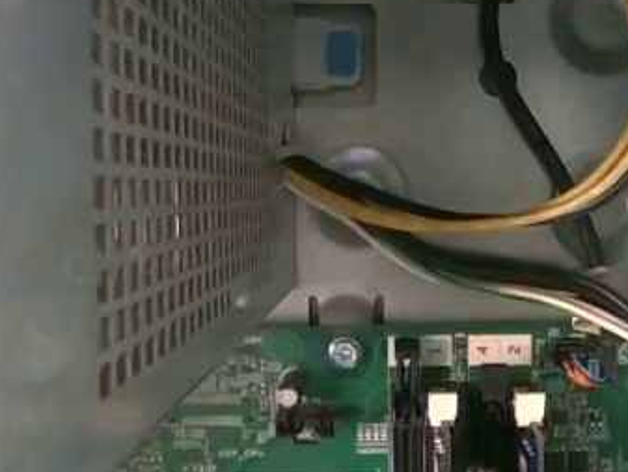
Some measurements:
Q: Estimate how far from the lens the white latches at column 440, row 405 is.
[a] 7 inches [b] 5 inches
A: [a]
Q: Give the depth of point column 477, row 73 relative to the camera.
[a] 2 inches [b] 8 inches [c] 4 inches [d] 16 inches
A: [b]
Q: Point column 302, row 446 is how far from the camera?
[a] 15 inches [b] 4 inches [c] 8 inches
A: [c]
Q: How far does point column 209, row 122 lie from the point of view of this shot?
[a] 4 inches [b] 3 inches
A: [a]
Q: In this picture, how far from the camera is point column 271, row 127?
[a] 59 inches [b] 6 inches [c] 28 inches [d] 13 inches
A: [b]
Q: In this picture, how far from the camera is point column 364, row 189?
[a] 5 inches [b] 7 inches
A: [b]
